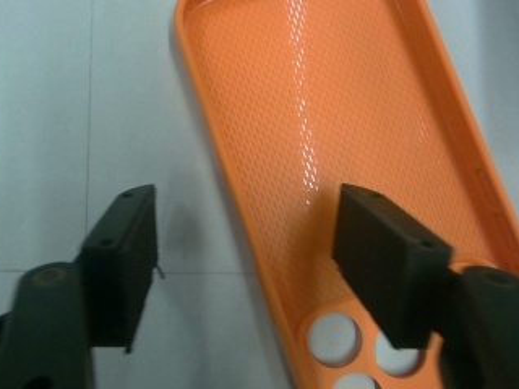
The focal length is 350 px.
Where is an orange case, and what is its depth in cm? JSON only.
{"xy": [333, 101], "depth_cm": 11.6}
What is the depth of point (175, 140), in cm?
11.7
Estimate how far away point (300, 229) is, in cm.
11.4
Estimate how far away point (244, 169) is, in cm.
11.5
